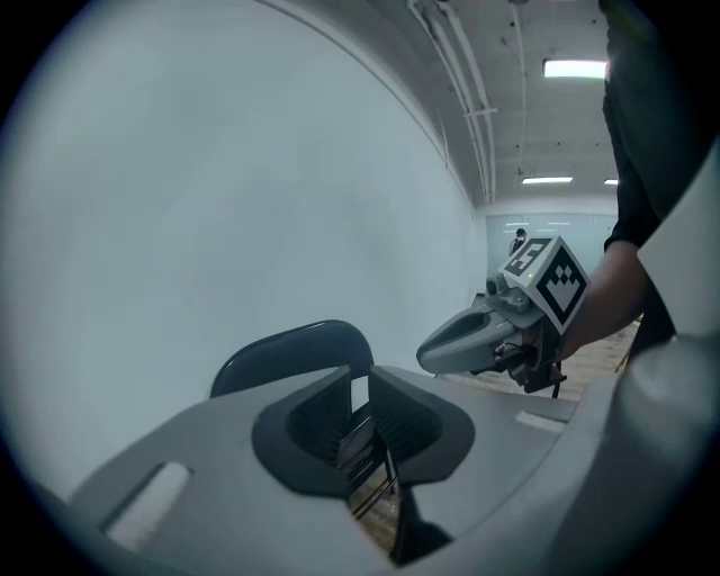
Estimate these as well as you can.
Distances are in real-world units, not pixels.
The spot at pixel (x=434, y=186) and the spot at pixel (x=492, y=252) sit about 399.4 centimeters from each other.
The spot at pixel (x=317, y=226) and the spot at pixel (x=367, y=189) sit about 26.5 centimeters from each other.
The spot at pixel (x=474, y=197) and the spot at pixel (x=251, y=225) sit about 476.9 centimeters from each other.
